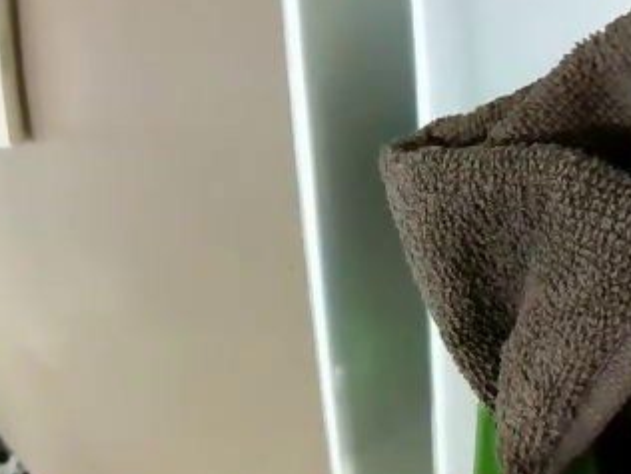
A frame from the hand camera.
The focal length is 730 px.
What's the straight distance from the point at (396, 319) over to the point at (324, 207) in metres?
approx. 0.034 m
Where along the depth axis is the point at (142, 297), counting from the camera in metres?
approx. 0.314 m
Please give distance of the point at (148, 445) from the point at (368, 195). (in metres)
approx. 0.243 m
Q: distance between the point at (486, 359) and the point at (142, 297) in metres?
approx. 0.211 m
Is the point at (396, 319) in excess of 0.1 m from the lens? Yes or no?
yes
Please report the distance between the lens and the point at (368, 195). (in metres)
approx. 0.167 m
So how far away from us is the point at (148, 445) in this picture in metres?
approx. 0.357 m
